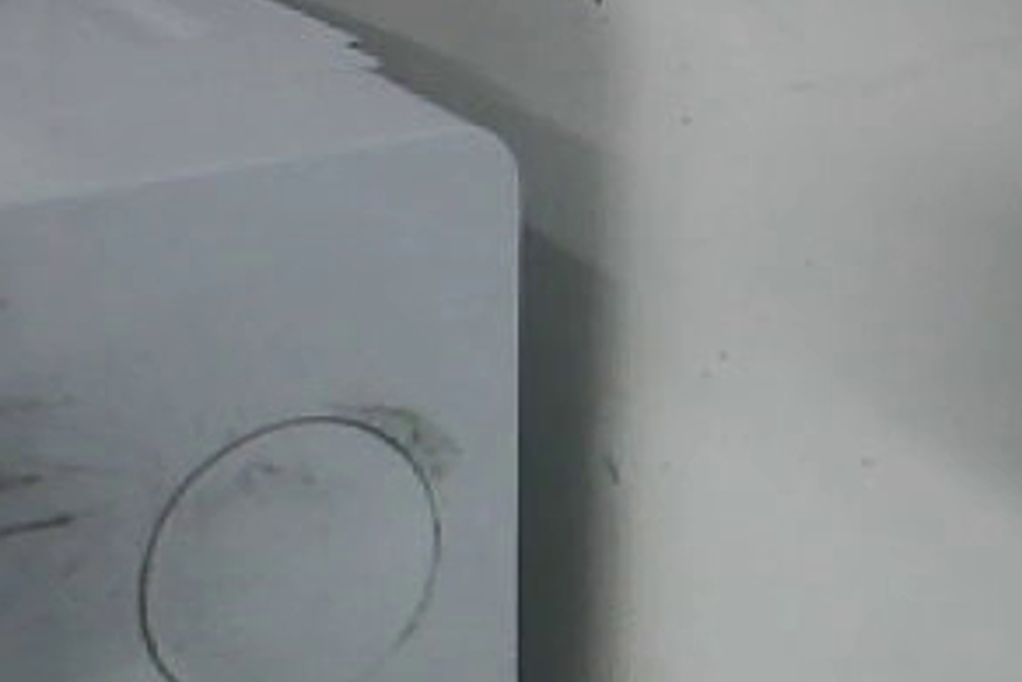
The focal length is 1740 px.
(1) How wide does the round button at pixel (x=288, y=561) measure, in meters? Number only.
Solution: 0.035
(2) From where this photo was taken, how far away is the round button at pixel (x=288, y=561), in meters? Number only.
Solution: 0.190
